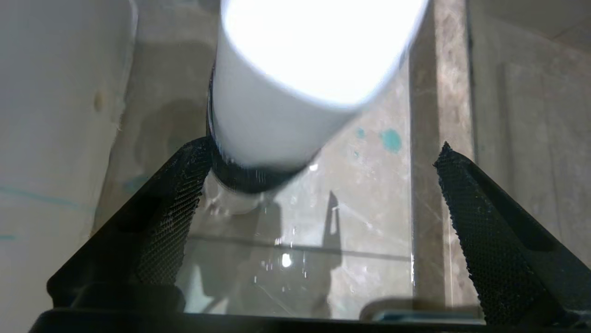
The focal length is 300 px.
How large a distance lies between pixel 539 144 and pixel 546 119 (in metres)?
0.048

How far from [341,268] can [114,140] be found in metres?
0.256

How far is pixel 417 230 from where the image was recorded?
1.080ft

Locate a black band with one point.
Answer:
[251, 177]

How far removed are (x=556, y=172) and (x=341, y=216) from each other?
0.313 meters

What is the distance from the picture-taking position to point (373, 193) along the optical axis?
327 mm

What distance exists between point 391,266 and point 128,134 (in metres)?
0.299

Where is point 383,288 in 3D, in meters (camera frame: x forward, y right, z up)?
(0.302, 0.088, -0.123)

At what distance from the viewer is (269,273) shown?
0.278 metres

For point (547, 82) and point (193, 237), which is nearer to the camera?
point (193, 237)

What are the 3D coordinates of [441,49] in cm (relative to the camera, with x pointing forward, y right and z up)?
(36.4, 17.7, 14.5)

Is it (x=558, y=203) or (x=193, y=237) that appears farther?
(x=558, y=203)

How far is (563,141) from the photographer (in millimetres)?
411

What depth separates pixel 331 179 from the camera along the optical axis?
318mm

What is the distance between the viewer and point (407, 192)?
339mm

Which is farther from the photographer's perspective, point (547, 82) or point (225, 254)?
point (547, 82)

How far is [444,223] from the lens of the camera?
12.10 inches

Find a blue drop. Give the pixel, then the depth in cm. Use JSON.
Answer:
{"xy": [391, 139], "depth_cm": 35.3}

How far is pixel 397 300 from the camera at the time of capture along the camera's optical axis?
1.000ft
